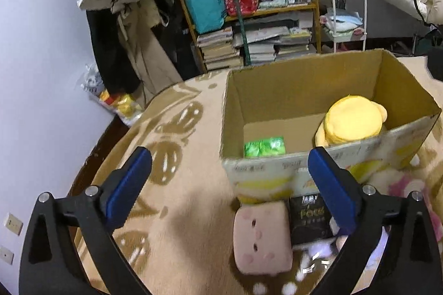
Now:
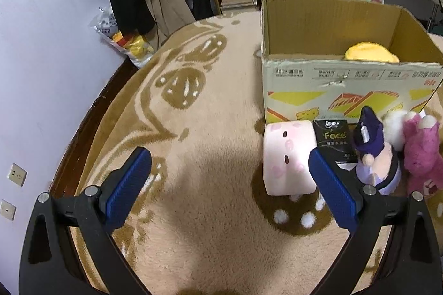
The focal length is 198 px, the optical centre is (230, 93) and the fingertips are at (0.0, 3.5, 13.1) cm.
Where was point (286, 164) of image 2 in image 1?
[255, 251]
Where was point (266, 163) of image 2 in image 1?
[237, 250]
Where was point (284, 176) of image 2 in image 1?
[256, 261]
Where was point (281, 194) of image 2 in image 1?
[256, 273]
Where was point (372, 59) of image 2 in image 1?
[349, 130]
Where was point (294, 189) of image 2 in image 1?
[269, 268]
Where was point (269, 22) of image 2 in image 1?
[234, 101]
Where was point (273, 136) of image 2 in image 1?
[242, 225]
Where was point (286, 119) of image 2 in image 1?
[260, 200]
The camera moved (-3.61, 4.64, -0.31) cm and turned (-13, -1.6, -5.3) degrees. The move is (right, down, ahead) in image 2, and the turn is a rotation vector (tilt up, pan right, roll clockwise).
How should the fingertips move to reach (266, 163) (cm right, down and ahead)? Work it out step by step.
In image 1: (237, 250)
Lens distortion: too large to triangulate
Depth ≈ 17.3 cm
Right of the camera ≈ 3.4 cm
Down from the camera ≈ 6.5 cm
Offset = (right, down, depth) − fingertips = (3.4, 6.5, 17.3) − (0.0, 3.5, 13.1) = (3.4, 3.0, 4.2) cm
Between the fingers? no
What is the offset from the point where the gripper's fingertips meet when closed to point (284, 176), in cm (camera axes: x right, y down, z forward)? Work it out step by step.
In image 1: (256, 261)
Lens distortion: too large to triangulate
Depth ≈ 16.3 cm
Right of the camera ≈ 5.0 cm
Down from the camera ≈ 7.6 cm
Offset = (right, down, depth) − fingertips = (5.0, 7.6, 16.3) − (0.0, 3.5, 13.1) = (5.0, 4.1, 3.2) cm
Between the fingers? no
